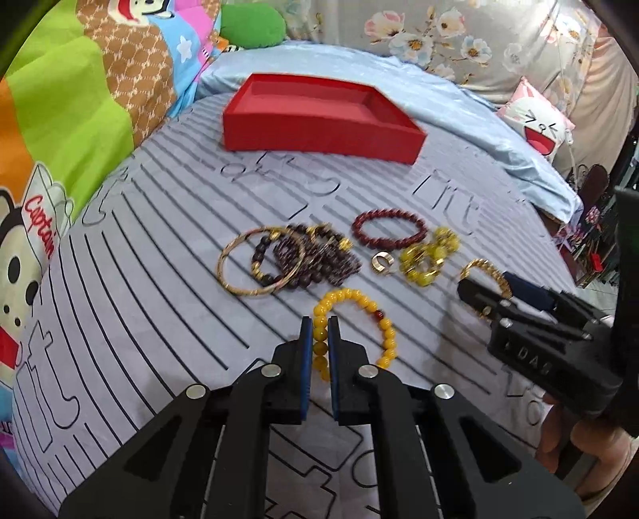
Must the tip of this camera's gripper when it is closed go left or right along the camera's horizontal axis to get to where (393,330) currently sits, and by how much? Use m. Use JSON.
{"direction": "right", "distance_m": 0.050}

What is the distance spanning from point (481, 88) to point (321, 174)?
132.5cm

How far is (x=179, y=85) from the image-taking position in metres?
0.309

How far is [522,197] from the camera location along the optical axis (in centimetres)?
33.7

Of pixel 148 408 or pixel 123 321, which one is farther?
pixel 123 321

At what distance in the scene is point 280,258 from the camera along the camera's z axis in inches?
6.76

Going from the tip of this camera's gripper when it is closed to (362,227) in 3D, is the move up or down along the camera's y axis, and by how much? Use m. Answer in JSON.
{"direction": "up", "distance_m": 0.063}

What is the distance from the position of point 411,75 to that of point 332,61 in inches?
16.66

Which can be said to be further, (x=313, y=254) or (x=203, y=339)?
(x=313, y=254)

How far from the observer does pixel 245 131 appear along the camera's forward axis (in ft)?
0.762

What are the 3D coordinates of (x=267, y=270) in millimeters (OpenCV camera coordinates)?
(-36, 7, 169)

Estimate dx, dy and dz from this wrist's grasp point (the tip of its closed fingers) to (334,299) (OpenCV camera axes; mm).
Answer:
(9, -10, 20)

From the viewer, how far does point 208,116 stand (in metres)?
0.309

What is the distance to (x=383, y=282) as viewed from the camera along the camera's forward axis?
0.178 metres

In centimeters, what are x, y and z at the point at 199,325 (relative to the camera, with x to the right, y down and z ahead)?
(-7.5, 4.1, 13.7)

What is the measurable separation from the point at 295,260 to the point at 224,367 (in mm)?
84

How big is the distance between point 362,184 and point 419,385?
19.4cm

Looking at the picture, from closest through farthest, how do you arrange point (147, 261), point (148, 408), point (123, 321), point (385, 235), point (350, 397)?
point (350, 397)
point (148, 408)
point (123, 321)
point (147, 261)
point (385, 235)

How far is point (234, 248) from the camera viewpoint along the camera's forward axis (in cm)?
17.5

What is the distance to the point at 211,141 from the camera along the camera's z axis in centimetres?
26.0

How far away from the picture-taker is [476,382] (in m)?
0.136

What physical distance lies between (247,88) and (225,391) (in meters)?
0.424

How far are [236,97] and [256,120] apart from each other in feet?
0.280

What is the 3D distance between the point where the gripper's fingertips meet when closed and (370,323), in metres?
0.044

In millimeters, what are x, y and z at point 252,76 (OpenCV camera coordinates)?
(-122, -336, 346)

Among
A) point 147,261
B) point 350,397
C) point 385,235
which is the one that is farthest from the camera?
point 385,235
